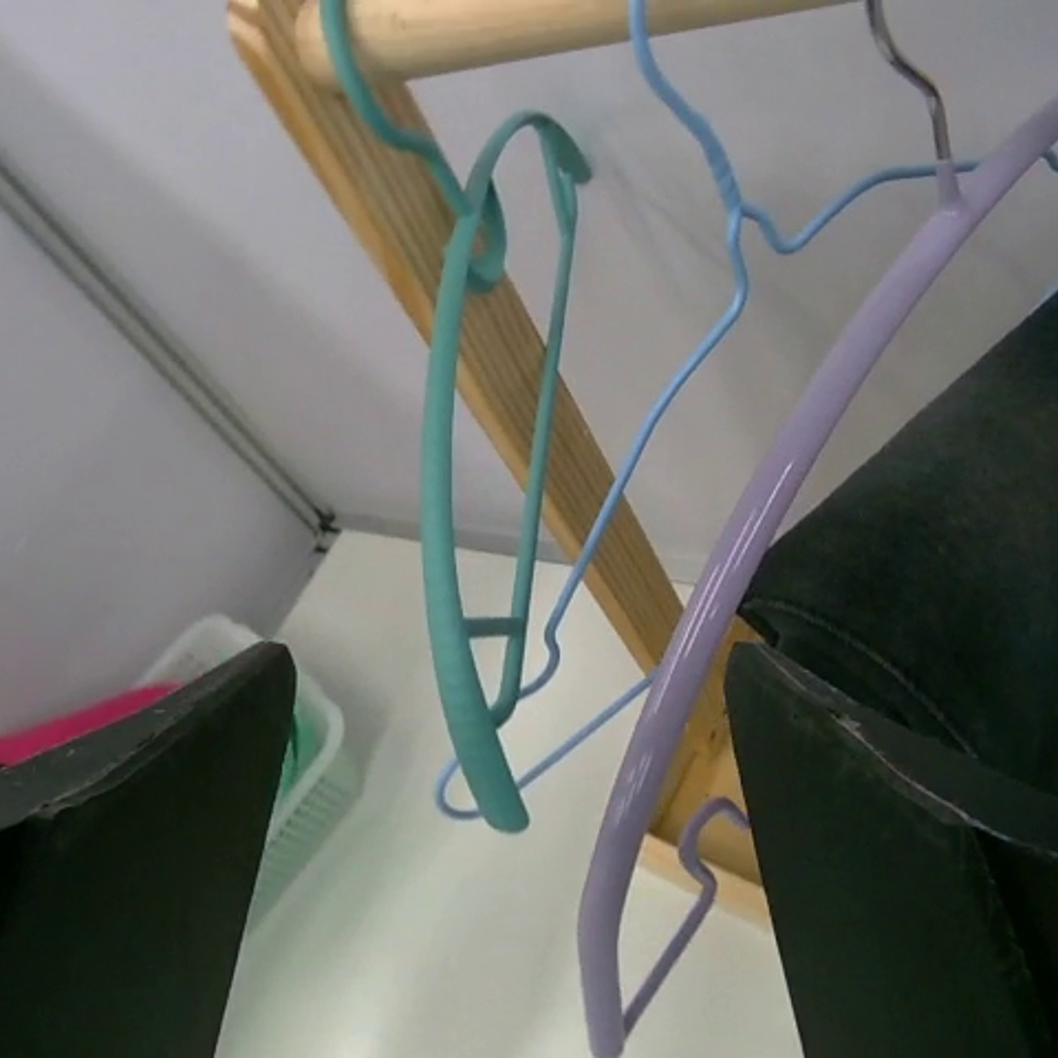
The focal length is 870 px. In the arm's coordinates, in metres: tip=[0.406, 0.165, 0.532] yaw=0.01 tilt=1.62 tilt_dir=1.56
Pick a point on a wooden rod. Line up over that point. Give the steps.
Wooden rod: at (404, 38)
Spot straight below the gripper: (627, 821)
Offset right in the image ≈ -0.013 m
Offset up in the image ≈ 0.186 m
Image right, in the arm's axes = (cos(yaw), sin(yaw)) = (cos(0.01), sin(0.01)) = (1.000, 0.010)
Image up, in the arm's axes = (-sin(yaw), cos(yaw)) = (-0.010, 1.000)
Move = offset right × image right + offset up × image up = -0.013 × (1.000, 0.010) + 0.186 × (-0.010, 1.000) = (-0.015, 0.186) m
New position = tip + move = (0.406, 0.165) + (-0.015, 0.186) = (0.391, 0.351) m
Distance to move = √((-0.015)² + 0.186²) = 0.187 m
Lined up already (within 0.02 m)? 0.187 ≥ 0.02, so no
